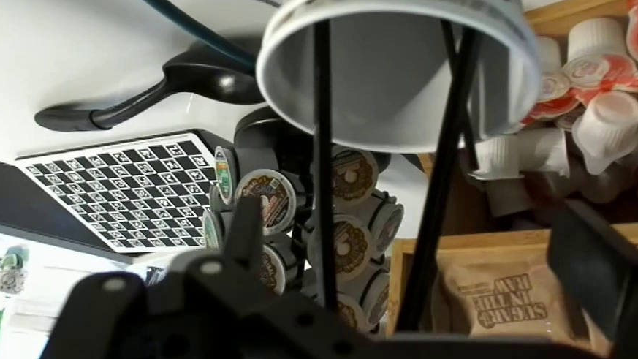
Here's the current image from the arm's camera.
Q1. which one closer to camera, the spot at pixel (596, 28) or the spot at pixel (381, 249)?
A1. spot at pixel (596, 28)

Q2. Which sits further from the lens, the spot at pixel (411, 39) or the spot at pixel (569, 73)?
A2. spot at pixel (569, 73)

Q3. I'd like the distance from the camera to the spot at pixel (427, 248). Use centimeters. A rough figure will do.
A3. 18

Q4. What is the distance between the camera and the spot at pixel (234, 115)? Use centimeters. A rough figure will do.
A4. 48

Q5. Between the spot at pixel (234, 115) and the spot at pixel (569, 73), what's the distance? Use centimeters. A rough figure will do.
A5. 28

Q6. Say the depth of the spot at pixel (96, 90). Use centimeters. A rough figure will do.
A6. 47

